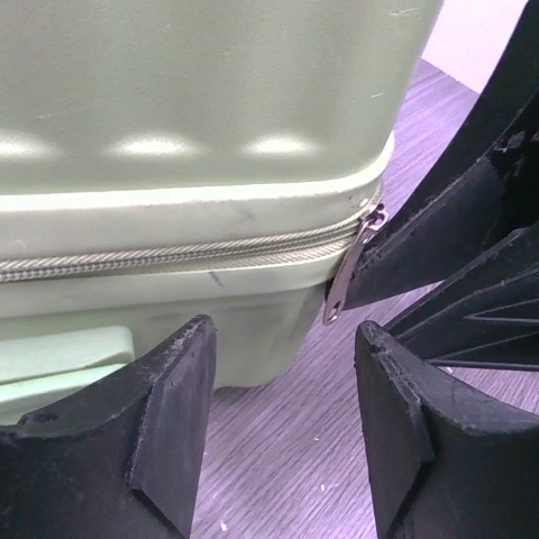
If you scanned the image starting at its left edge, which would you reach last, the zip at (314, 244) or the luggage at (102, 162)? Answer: the zip
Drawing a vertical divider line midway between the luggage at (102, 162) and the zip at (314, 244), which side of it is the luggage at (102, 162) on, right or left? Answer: left
